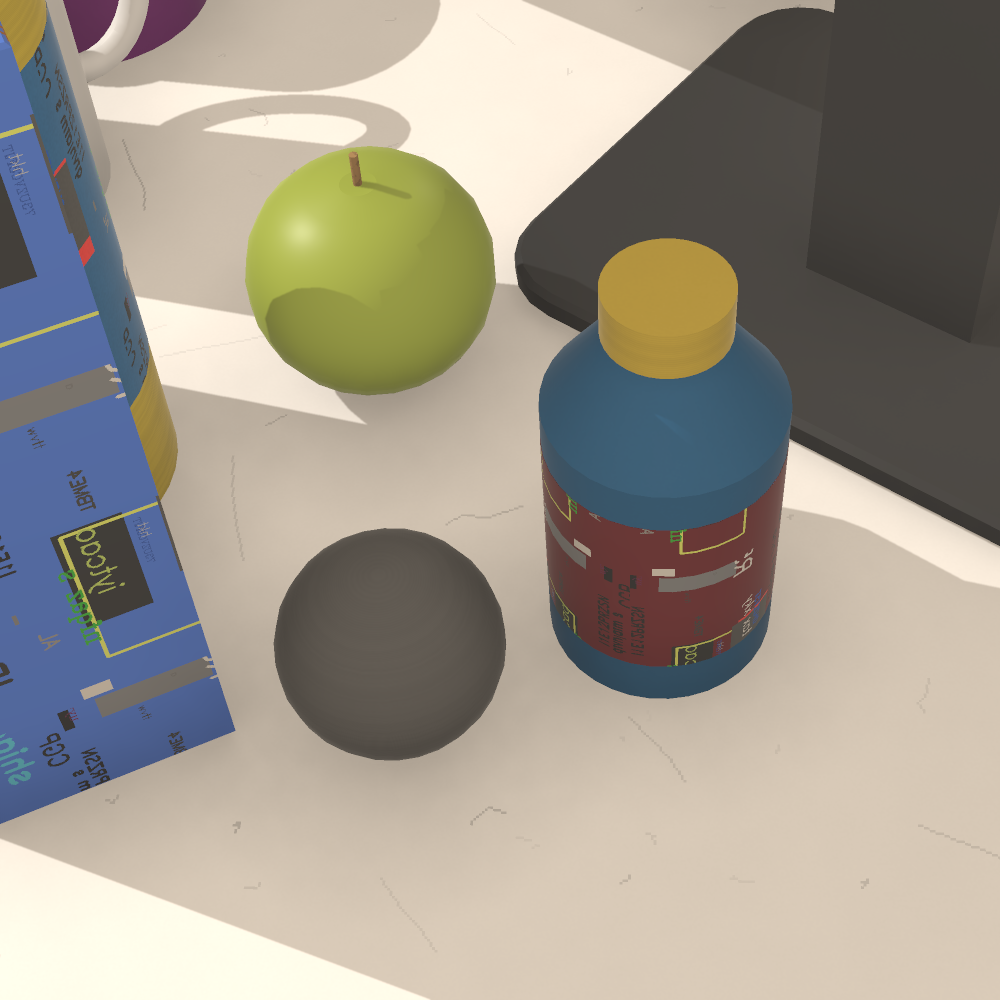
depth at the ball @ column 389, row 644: 40.5 centimetres.
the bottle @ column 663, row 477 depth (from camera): 38.8 centimetres.
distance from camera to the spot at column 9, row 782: 42.9 centimetres.
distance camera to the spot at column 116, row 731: 43.2 centimetres.
